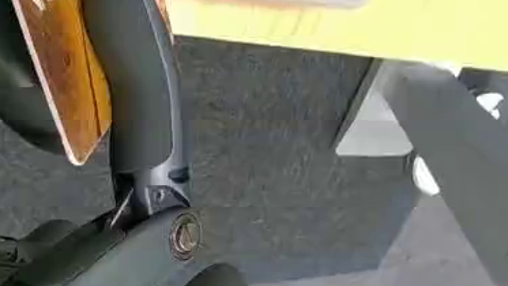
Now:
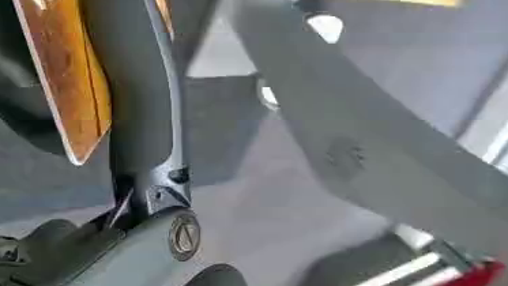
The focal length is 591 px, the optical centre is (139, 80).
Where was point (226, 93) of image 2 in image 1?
[375, 174]
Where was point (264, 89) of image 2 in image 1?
[421, 171]
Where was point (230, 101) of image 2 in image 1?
[380, 183]
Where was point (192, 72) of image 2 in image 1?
[337, 150]
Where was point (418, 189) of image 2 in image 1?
out of view
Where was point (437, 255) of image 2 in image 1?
out of view
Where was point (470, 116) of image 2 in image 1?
out of view
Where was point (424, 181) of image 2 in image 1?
out of view
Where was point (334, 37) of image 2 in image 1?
[502, 117]
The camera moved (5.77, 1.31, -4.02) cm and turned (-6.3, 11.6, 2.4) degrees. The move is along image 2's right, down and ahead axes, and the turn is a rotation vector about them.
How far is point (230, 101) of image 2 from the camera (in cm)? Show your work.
In image 1: (380, 183)
Lens distortion: small
Corrected for the turn = (380, 183) rotated by (6.3, -11.6, -2.4) degrees = (250, 106)
Shift in x = 250 - 230 = 20 px
Pixels from centre = 250 - 139 = 111 px
Depth = (focal length * move right - pixels from centre * move ahead) / shift = (591 * 5.77 - 111 * (-4.02)) / 20 = (3410.07 - (-446.22)) / 20 = 3856.29 / 20 = 192.8 cm
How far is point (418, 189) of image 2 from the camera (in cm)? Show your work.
In image 1: out of view, so can't triangulate
Depth by eye: about 117.6 cm
